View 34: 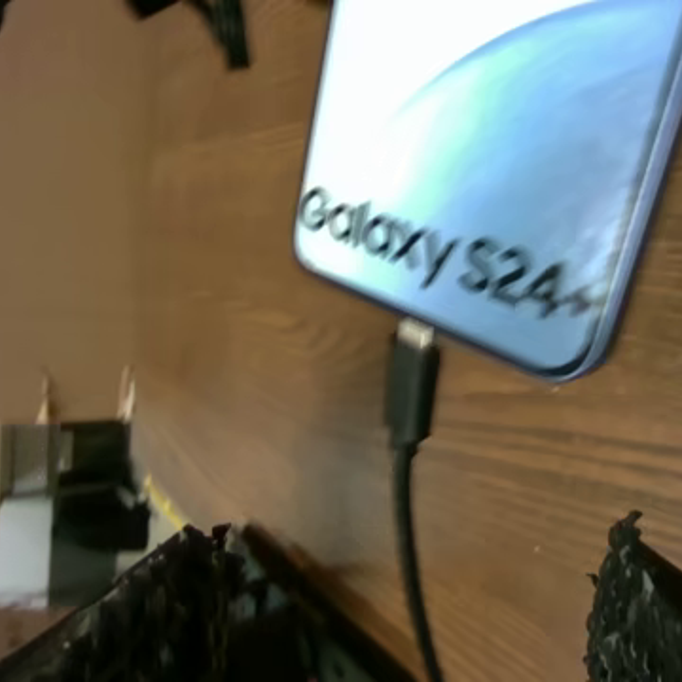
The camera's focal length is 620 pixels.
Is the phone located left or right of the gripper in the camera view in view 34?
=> Right
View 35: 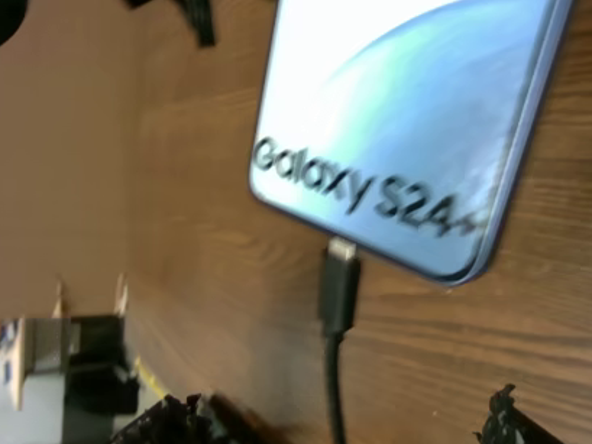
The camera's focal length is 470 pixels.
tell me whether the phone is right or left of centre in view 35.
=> Right
